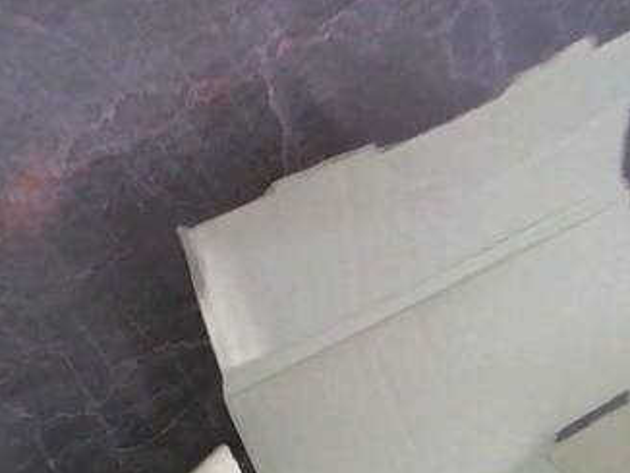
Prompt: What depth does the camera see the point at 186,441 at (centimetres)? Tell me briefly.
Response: Measured from the camera, the point at 186,441 is 18 centimetres away.

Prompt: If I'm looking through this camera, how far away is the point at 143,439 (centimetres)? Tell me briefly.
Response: The point at 143,439 lies at roughly 18 centimetres from the camera.

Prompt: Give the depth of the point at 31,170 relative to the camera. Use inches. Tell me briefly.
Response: From the lens, the point at 31,170 is about 6 inches away.

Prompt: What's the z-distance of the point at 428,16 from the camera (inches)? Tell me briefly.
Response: The point at 428,16 sits 8 inches from the camera.

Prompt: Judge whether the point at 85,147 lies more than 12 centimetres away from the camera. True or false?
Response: true

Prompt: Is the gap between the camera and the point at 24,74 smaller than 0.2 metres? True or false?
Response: true

